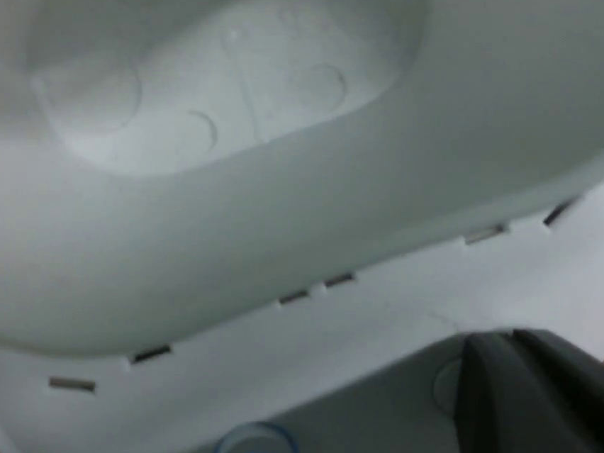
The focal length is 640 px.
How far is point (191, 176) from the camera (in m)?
0.10
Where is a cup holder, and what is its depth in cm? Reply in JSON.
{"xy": [236, 98], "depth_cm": 10.3}
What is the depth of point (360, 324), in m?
0.11
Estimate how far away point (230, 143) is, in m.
0.10
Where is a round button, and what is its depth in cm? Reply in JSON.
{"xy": [445, 383], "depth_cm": 11.9}
